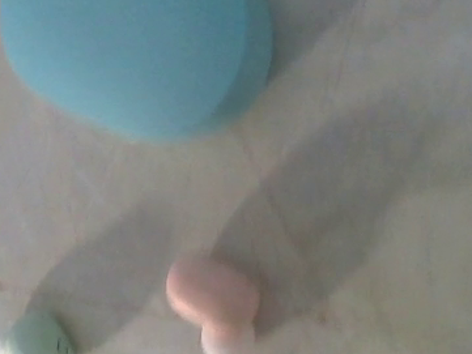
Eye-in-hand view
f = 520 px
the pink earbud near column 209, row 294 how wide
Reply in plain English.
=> I'd say 1.7 cm.
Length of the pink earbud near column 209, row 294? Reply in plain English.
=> close to 2.7 cm
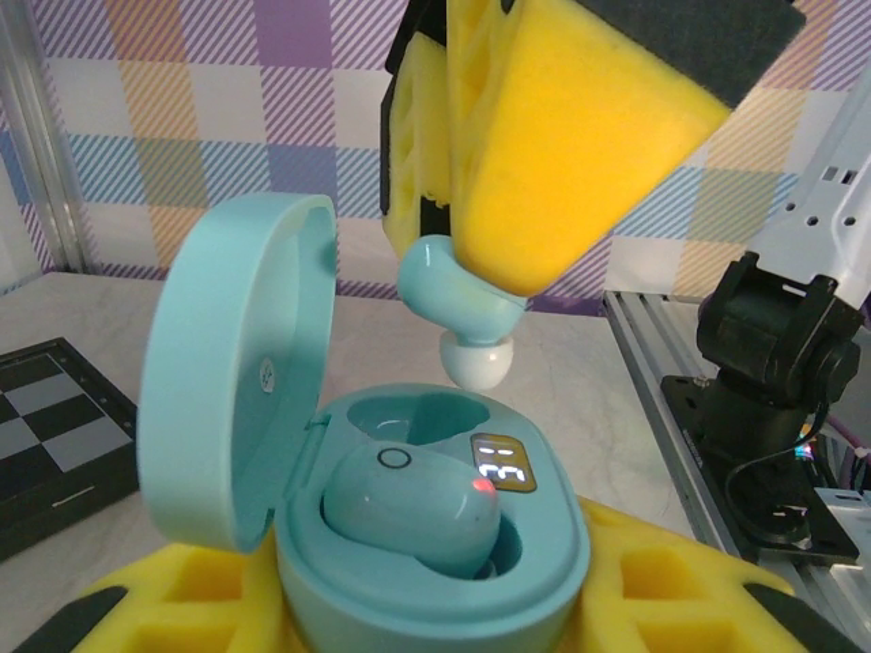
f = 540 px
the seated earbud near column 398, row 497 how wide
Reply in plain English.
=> I'd say 1.3 cm.
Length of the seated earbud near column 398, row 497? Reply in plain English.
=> close to 2.1 cm
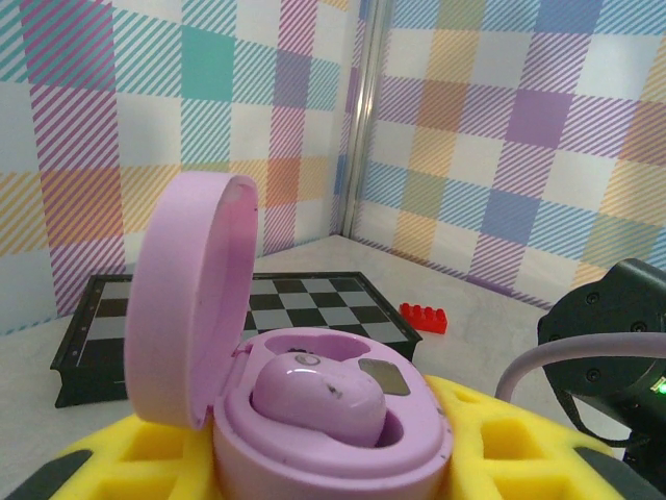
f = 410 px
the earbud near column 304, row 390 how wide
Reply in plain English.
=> I'd say 1.1 cm.
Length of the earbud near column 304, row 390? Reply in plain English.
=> close to 2.0 cm
